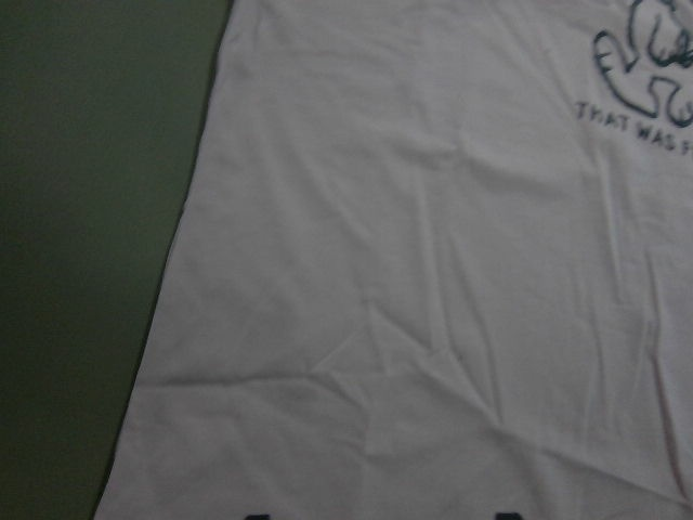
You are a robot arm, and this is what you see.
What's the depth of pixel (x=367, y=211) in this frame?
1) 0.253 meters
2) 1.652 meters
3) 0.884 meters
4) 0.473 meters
1
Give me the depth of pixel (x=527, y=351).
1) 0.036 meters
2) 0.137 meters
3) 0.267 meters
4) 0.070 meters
3
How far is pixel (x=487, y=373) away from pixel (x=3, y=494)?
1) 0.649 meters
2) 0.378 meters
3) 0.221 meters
3
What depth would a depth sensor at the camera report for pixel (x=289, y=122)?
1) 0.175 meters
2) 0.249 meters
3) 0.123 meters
2
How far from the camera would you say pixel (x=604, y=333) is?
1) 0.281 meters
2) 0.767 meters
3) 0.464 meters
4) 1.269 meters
1
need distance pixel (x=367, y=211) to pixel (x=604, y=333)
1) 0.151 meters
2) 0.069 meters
1
